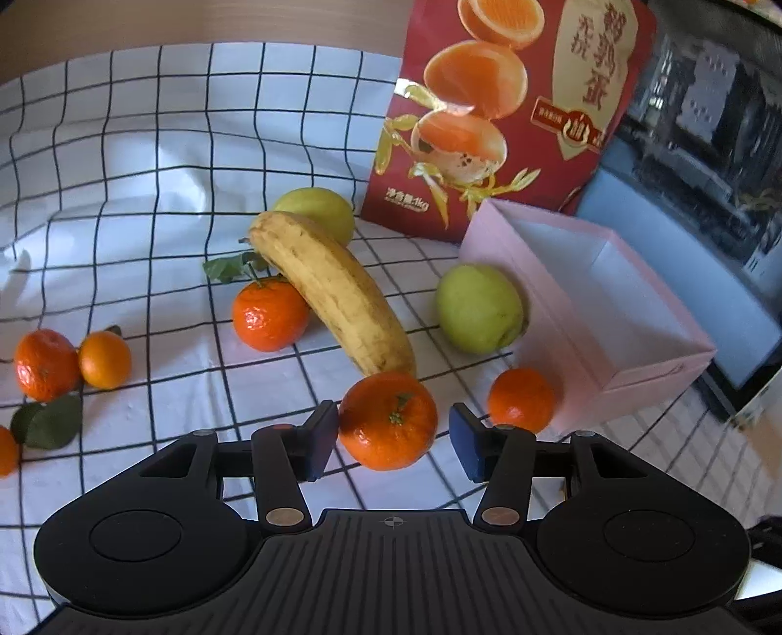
- How wide is the green apple seen at (x=479, y=305), for grasping purposes, in cm? Just the number.
= 5.6
- how far the green apple seen at (x=479, y=305) from the pink box seen at (x=617, y=345)
Measure in cm. Just the number.
= 18.9
- what is distance of the pink box to the camera
Measure in cm. Just the number.
= 30.9
